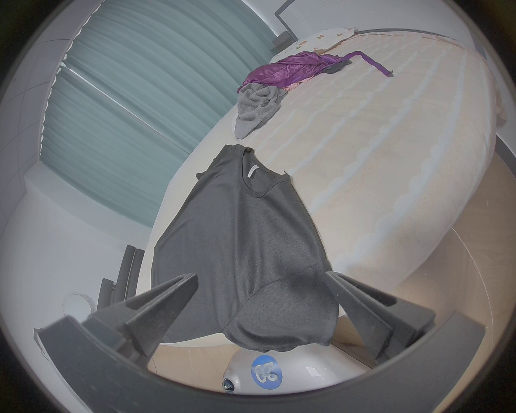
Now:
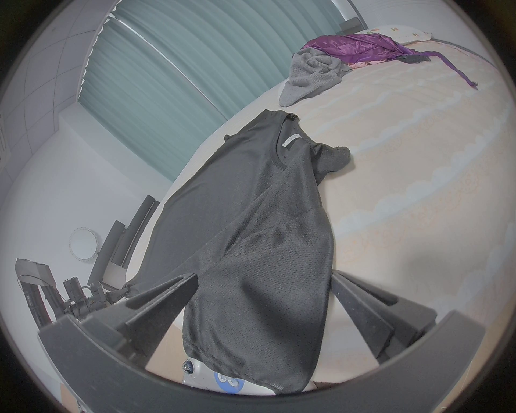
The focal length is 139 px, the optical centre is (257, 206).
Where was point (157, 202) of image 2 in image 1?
[140, 250]
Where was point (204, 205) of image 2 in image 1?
[199, 236]
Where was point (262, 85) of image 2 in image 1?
[212, 114]
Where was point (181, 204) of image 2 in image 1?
[174, 242]
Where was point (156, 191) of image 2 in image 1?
[134, 239]
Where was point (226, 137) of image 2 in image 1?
[198, 175]
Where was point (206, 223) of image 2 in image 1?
[207, 249]
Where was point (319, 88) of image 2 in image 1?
[264, 119]
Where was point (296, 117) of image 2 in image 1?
[251, 150]
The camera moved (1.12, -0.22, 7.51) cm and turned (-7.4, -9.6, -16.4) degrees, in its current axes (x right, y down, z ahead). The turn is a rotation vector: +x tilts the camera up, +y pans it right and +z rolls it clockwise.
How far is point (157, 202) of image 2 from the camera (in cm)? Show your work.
In image 1: (140, 250)
Lens distortion: too large to triangulate
Depth ≈ 204.9 cm
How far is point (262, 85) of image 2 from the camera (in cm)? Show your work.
In image 1: (212, 114)
Lens distortion: too large to triangulate
Depth ≈ 115.5 cm
